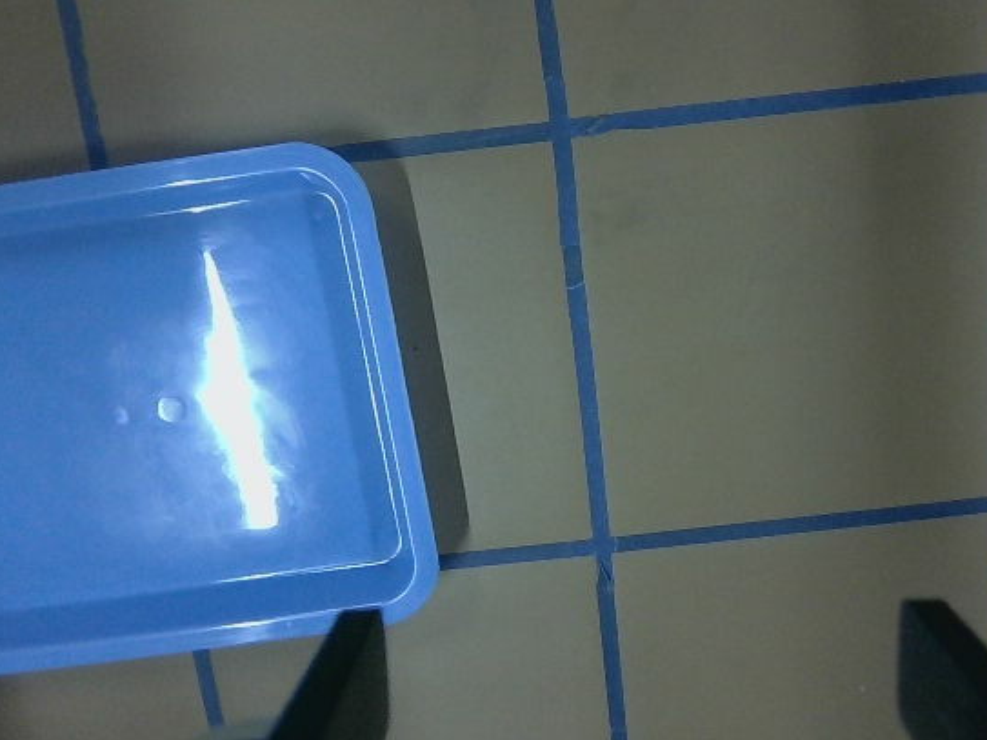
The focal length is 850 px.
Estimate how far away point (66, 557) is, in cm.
49.1
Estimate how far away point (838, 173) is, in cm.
45.3
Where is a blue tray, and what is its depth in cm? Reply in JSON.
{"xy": [204, 468], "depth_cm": 48.1}
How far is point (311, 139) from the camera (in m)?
0.45
